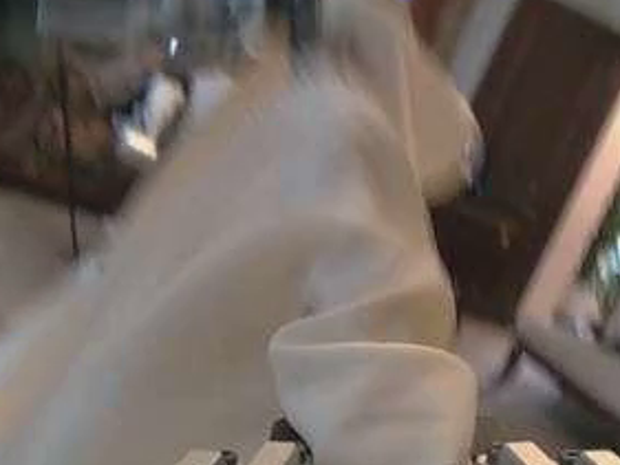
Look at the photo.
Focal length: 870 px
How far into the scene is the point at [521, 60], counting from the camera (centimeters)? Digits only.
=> 499.2
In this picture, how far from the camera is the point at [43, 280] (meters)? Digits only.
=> 3.053
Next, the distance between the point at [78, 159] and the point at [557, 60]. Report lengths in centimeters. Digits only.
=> 283.8
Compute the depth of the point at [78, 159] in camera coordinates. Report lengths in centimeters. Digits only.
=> 386.6
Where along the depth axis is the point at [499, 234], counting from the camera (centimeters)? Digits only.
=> 390.9
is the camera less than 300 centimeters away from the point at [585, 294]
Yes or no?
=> no
